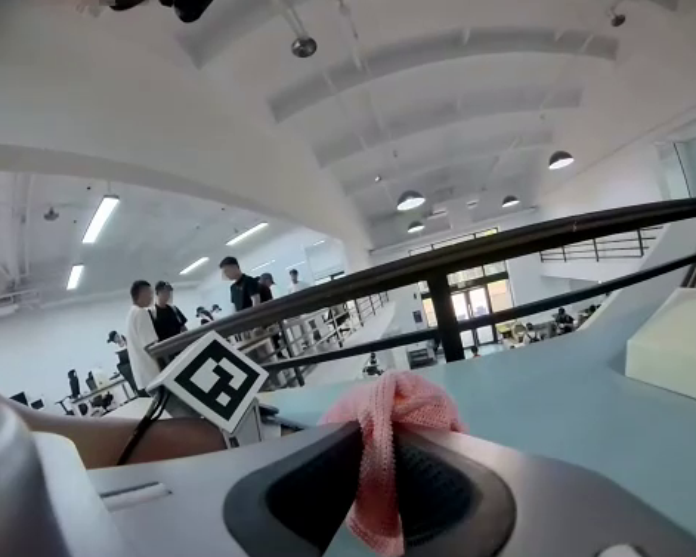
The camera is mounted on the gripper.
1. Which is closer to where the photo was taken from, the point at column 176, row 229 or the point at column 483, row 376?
point at column 483, row 376
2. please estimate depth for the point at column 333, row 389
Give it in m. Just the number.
0.55
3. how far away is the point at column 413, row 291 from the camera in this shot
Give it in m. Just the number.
8.20
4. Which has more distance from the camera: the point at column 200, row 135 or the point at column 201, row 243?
point at column 201, row 243
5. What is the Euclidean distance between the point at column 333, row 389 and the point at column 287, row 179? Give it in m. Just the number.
3.44
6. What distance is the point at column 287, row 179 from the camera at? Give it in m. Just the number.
3.34
